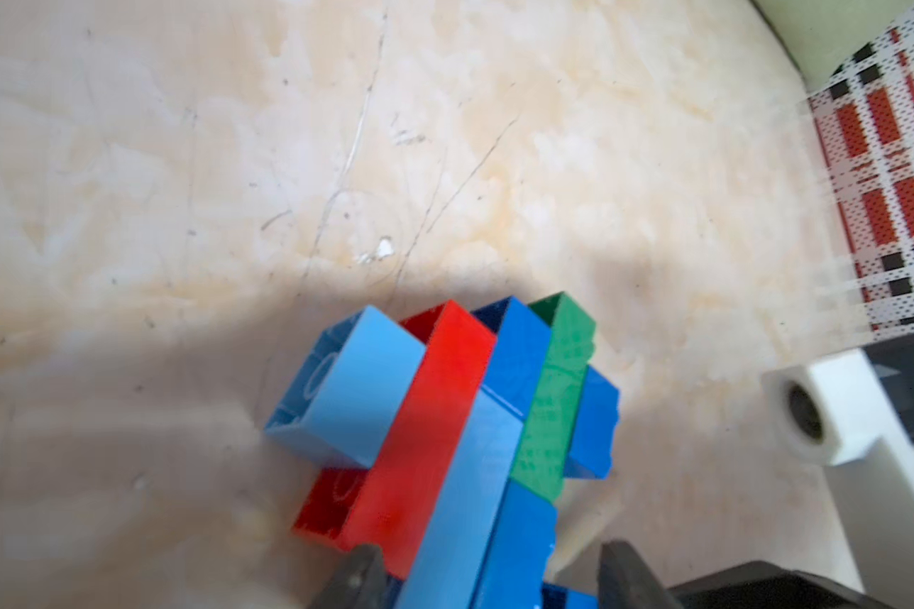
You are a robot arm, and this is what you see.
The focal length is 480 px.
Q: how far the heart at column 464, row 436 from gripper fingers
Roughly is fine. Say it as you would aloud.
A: four centimetres
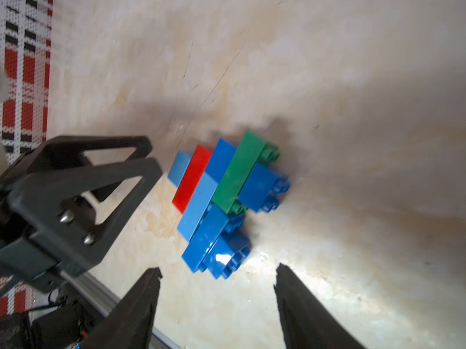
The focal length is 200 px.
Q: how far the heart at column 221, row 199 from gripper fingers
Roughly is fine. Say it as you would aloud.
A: eight centimetres
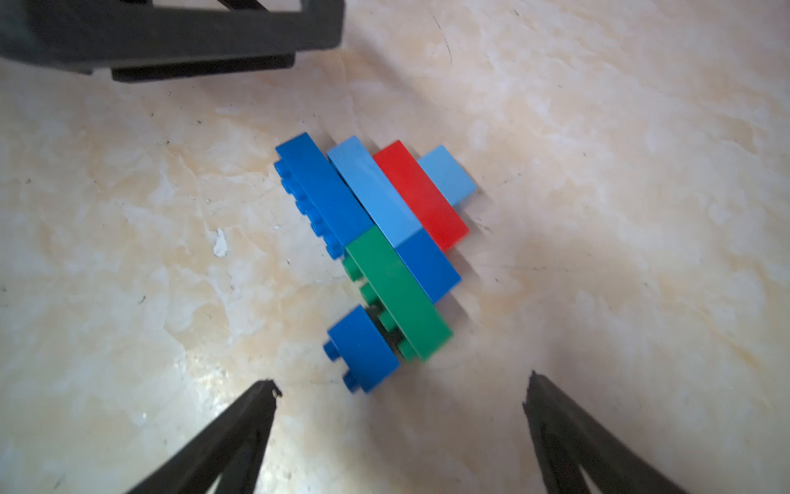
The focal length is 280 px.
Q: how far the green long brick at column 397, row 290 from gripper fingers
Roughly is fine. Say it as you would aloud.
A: five centimetres
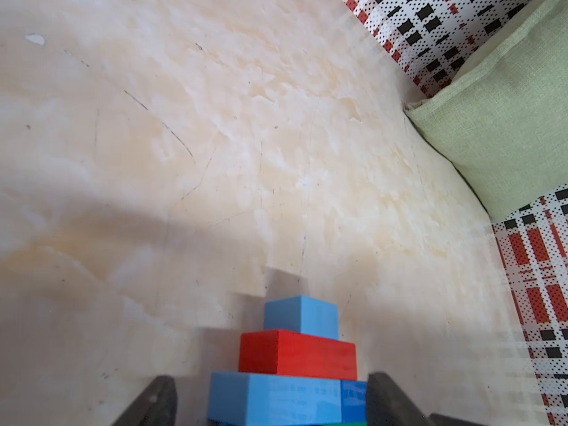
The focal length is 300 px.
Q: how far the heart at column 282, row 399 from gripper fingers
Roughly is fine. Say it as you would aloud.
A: five centimetres
